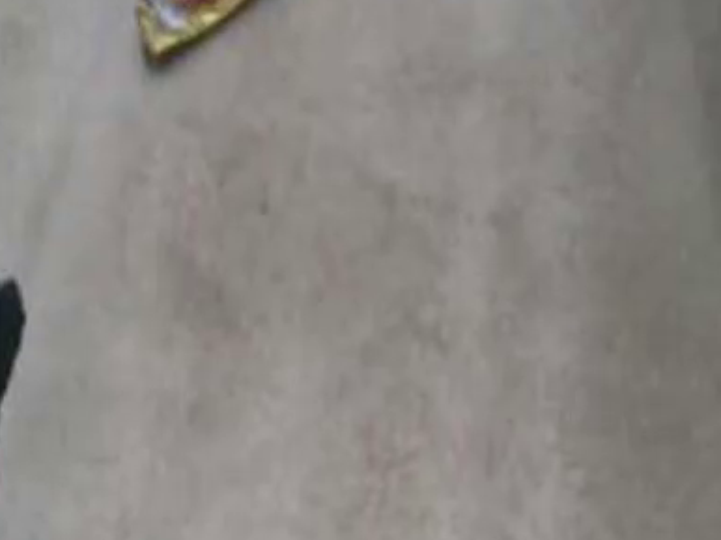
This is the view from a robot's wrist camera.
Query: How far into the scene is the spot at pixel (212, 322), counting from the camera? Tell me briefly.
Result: Around 60.5 centimetres.
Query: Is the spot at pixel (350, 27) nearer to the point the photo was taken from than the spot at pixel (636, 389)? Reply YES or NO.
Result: NO
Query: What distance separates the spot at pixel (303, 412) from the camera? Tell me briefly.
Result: Looks like 56.2 centimetres.
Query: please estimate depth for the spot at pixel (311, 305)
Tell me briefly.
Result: Roughly 60.4 centimetres from the viewpoint.
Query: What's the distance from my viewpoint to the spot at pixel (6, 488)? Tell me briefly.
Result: 55.4 centimetres or so.
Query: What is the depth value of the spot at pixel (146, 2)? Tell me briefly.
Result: Approximately 75.8 centimetres.
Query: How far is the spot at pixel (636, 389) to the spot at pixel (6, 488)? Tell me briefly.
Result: Roughly 38.7 centimetres in a straight line.
